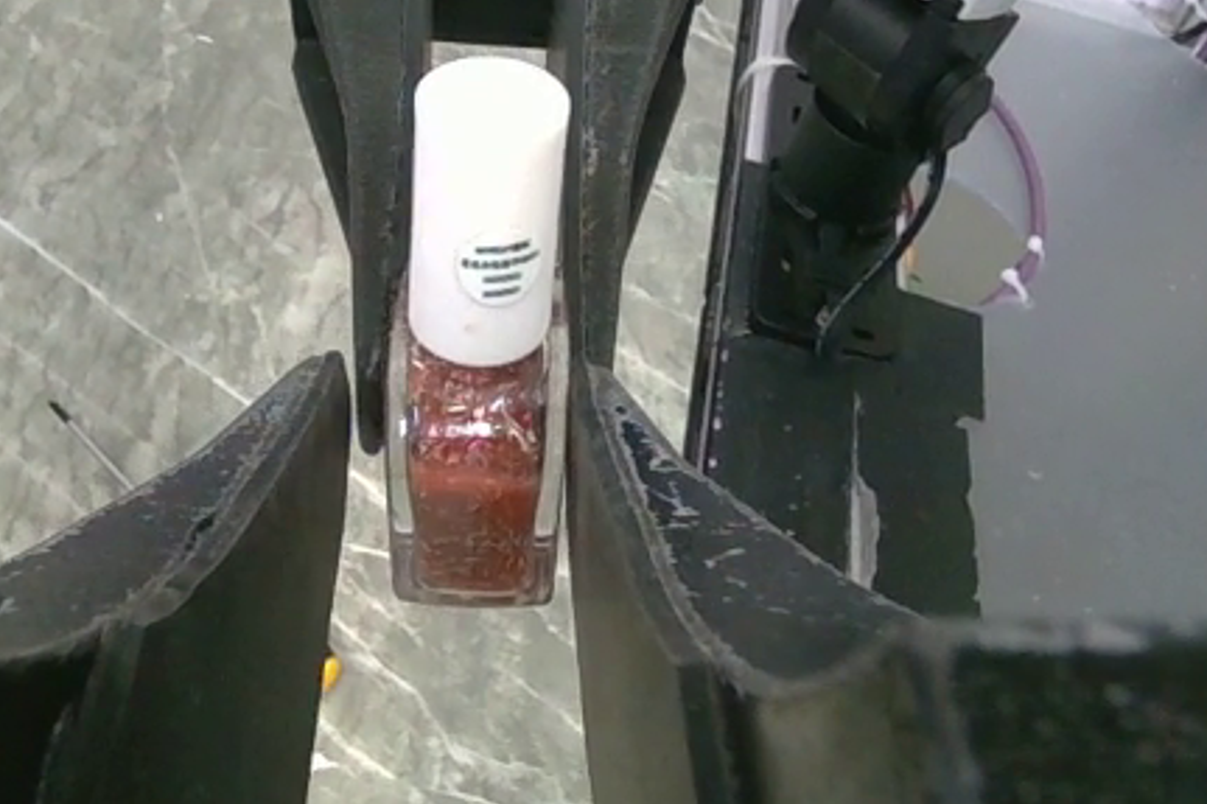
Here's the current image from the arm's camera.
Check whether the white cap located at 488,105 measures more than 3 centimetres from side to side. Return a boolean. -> False
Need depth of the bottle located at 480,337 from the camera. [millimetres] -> 131
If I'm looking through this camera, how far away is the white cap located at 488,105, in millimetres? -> 117
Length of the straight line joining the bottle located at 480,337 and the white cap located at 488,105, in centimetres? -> 2.7
